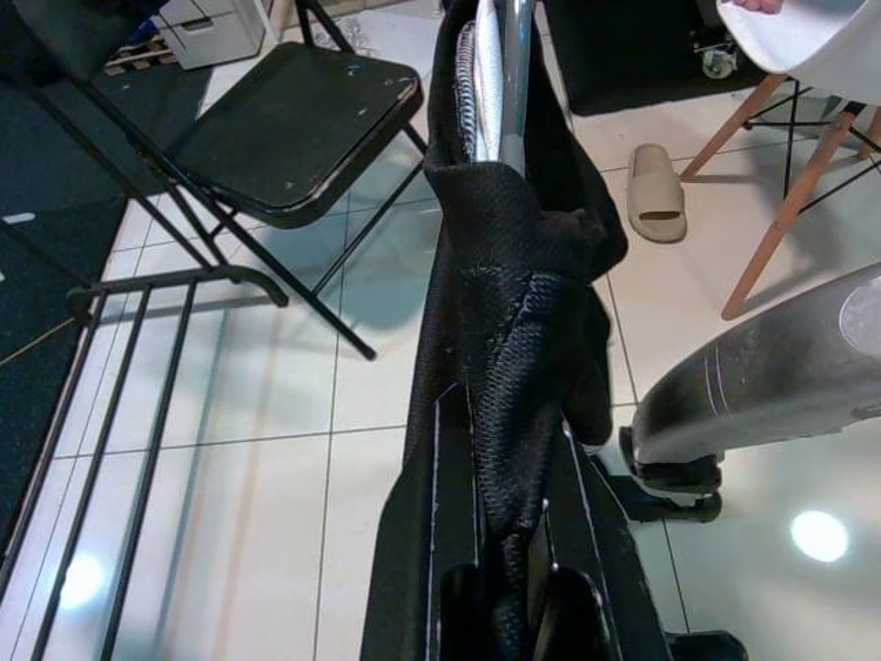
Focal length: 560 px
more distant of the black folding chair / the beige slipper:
The beige slipper.
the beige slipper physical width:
10.9 cm.
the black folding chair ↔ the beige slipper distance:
71.0 cm.
